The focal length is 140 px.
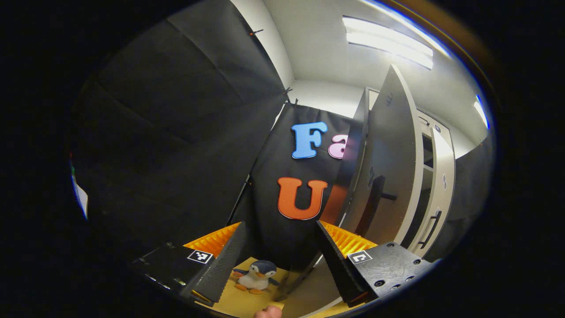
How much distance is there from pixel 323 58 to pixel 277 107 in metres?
1.229

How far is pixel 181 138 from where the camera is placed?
0.341 meters

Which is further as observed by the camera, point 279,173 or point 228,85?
point 279,173

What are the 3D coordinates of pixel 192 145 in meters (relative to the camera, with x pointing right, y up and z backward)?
(-0.289, 0.059, -0.391)

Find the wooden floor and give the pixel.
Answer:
[247, 302]

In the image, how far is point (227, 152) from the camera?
566 mm

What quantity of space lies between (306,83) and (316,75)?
21.7cm

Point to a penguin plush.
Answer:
(256, 276)

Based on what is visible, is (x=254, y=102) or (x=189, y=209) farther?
(x=254, y=102)

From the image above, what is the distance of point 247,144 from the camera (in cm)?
67.8

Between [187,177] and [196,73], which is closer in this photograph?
[196,73]

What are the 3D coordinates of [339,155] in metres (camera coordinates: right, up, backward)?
(0.322, 0.037, -0.738)

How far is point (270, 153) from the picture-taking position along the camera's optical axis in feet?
2.667

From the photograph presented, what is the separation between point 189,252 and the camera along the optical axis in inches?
2.40

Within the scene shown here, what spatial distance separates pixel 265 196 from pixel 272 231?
0.221 metres

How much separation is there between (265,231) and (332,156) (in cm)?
59.1

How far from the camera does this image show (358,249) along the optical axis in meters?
0.079

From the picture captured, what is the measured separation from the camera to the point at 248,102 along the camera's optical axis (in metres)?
0.575

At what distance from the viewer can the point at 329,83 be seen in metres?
1.628
